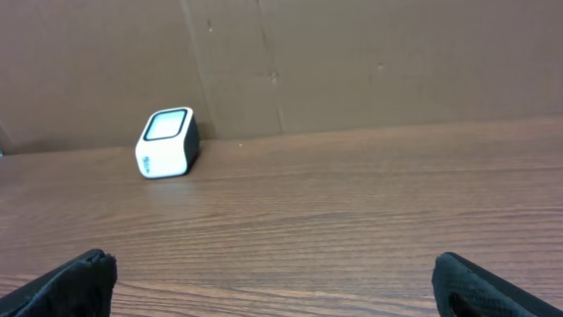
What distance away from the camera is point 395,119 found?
0.596 m

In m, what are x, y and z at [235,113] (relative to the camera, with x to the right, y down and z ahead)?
(-0.094, -0.093, 0.659)

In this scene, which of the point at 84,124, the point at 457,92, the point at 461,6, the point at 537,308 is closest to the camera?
the point at 537,308

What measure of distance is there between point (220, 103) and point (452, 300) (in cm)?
61.5

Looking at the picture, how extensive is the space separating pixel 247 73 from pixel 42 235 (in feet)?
1.389

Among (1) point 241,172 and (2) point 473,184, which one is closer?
(2) point 473,184

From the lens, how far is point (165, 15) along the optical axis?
595 millimetres

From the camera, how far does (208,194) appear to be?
496 millimetres

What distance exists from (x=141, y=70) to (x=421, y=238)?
604mm

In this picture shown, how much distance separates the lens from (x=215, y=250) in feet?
1.255

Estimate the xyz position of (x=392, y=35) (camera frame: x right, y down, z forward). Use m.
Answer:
(0.184, -0.205, 0.530)

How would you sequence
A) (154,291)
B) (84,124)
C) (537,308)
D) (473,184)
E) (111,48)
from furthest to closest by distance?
(84,124), (111,48), (473,184), (154,291), (537,308)

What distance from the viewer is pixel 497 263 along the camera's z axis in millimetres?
301

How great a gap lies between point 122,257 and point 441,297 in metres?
0.400

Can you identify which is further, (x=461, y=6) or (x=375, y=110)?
(x=375, y=110)

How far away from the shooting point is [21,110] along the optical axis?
31.43 inches

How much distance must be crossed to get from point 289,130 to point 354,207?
0.920ft

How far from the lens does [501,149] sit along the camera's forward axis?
1.546ft

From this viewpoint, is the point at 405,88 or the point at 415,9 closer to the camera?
the point at 415,9

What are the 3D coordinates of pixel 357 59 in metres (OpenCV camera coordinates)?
(0.132, -0.174, 0.560)

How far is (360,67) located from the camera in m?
0.566

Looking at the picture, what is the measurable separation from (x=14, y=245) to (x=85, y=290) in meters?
0.513

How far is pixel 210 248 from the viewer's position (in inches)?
15.20
